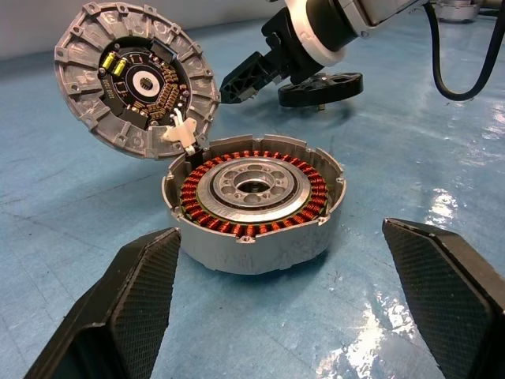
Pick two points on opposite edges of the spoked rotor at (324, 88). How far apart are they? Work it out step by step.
Physical size: about 7.8 cm
Edges: (277, 91), (363, 87)
Apparent size = sqrt((363 - 277)^2 + (91 - 87)^2) = 86 px
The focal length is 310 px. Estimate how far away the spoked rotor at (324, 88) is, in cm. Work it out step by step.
Depth = focal length * physical size / apparent size = 310 * 7.8 / 86 = 28.1 cm
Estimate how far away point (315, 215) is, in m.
0.15
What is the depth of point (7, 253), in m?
0.16
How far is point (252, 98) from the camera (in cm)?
32.8
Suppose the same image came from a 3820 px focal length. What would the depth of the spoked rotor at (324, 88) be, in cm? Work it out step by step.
Depth = focal length * physical size / apparent size = 3820 * 7.8 / 86 = 346.5 cm
